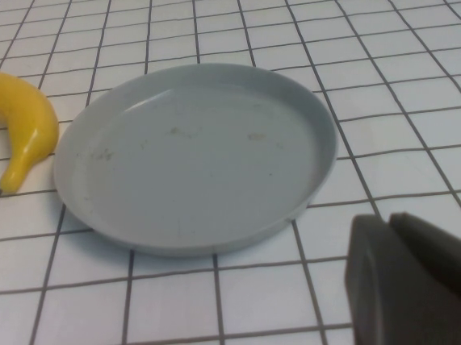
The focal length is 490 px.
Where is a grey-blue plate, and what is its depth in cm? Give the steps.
Pixel: (195, 160)
Endpoints: (54, 160), (335, 160)
Span in the image = 335 - 54 = 281 px
Real span: about 18.4 cm
Depth = focal length * real span / span in the image = 490 * 18.4 / 281 = 32.1 cm
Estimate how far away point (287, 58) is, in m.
0.428
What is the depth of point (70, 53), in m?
0.478
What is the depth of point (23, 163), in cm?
33.5
